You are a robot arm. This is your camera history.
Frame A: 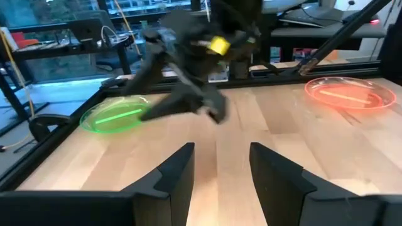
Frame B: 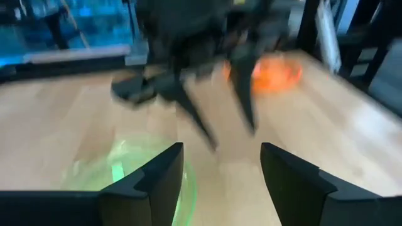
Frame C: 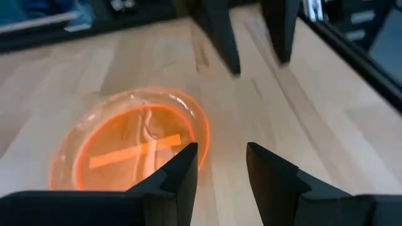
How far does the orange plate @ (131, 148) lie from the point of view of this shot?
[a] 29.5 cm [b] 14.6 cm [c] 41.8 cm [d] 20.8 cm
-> d
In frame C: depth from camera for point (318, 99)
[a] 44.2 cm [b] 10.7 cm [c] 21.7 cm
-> c
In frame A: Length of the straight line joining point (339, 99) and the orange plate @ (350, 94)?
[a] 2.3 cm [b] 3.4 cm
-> b
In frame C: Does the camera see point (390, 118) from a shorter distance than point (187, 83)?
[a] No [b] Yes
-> b
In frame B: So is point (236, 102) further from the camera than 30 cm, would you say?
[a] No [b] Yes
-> b
